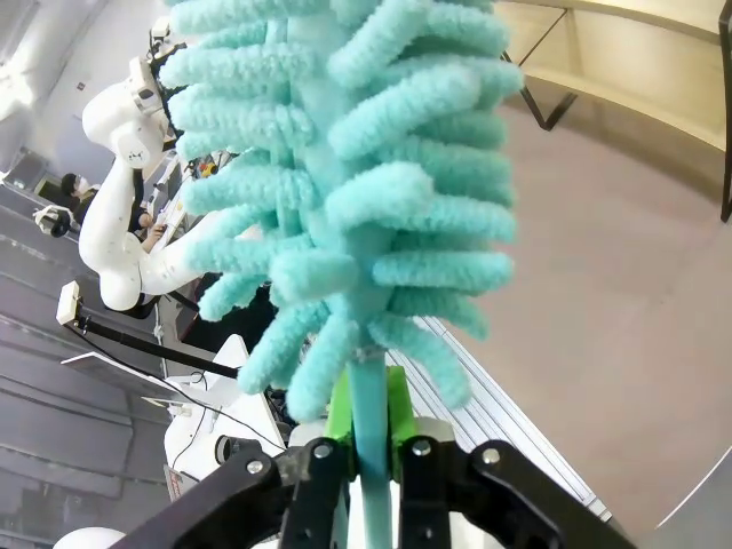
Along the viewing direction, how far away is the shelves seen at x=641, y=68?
roughly 45.0cm

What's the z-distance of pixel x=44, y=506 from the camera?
roughly 185.8cm

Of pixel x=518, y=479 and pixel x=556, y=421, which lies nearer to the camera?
pixel x=518, y=479

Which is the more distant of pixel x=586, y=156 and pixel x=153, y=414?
pixel x=153, y=414

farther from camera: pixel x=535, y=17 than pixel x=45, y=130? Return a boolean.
false

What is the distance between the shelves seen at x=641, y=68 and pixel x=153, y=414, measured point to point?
roughly 388.8cm

